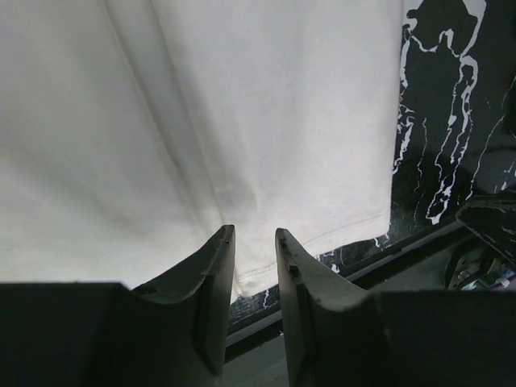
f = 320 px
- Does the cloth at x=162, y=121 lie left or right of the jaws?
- Left.
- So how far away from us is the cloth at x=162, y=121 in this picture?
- It's 133 millimetres away.
